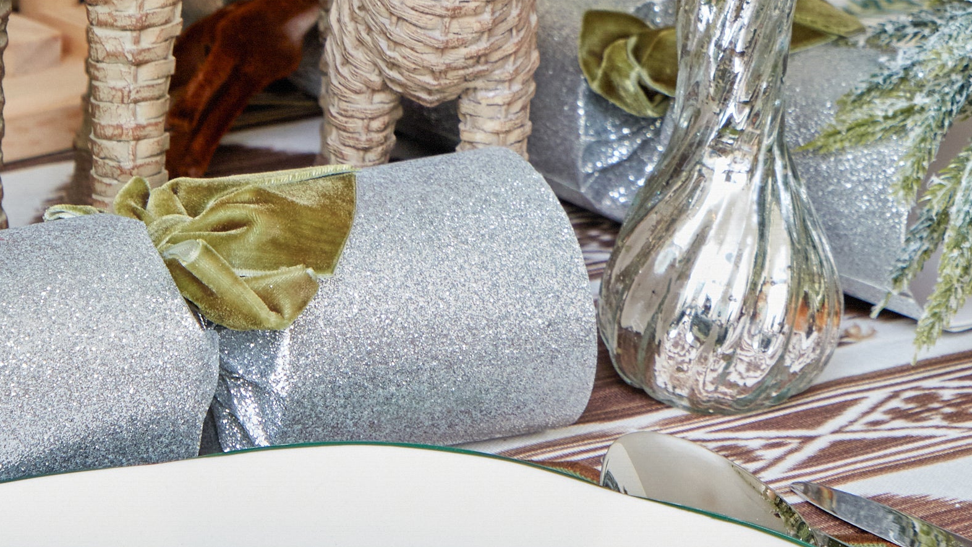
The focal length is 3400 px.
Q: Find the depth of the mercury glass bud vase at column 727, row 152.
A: 34.1 inches.
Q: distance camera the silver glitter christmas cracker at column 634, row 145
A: 37.7 inches.
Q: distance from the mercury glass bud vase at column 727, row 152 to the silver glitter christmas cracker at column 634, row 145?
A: 3.8 inches.
